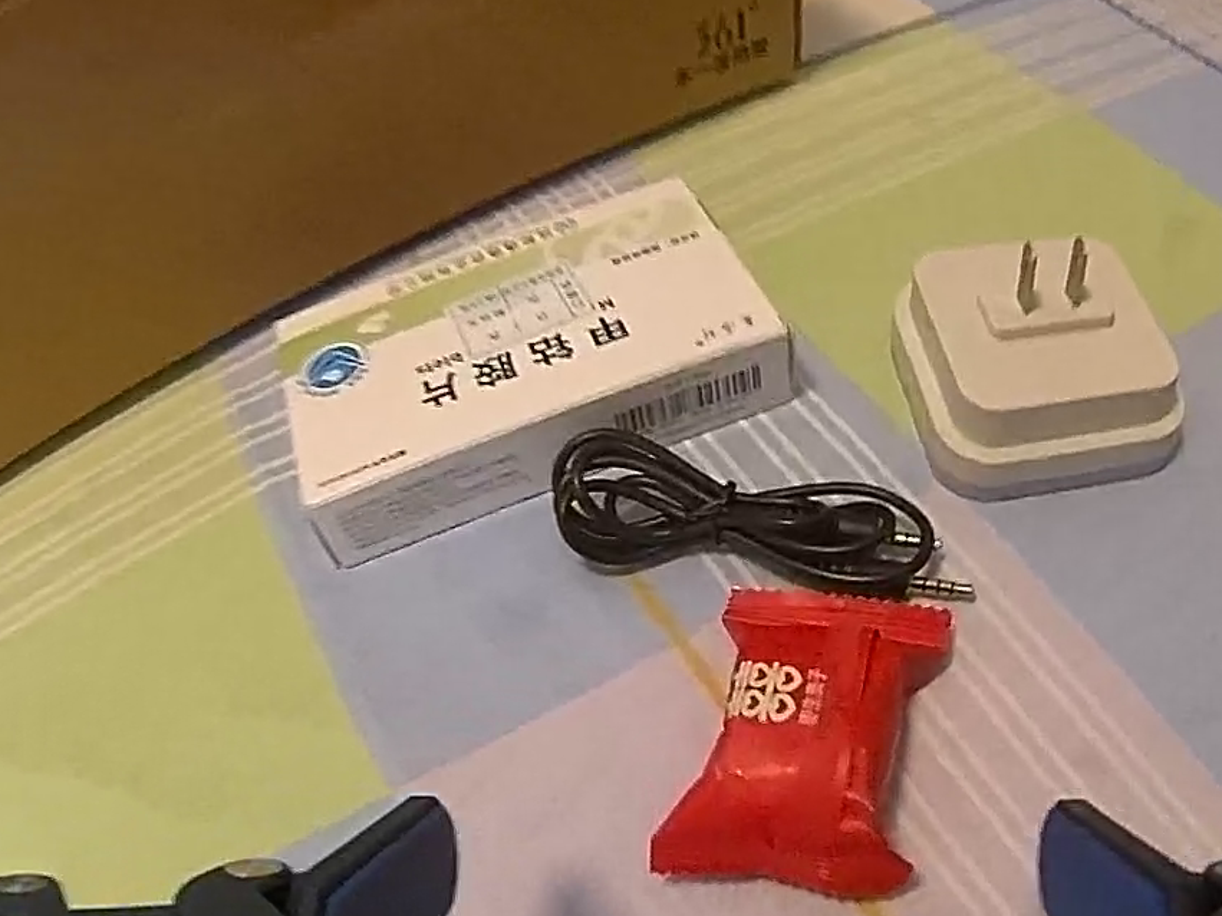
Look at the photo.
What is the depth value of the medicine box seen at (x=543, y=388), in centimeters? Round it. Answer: approx. 24 centimeters
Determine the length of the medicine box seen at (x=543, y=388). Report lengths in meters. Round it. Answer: approx. 0.12 meters
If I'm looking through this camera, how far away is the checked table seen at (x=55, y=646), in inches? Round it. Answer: approx. 9 inches
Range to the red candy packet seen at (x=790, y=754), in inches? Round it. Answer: approx. 8 inches
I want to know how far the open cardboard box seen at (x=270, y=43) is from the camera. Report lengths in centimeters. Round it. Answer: approx. 23 centimeters
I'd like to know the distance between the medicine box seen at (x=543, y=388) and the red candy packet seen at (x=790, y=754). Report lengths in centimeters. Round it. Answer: approx. 11 centimeters
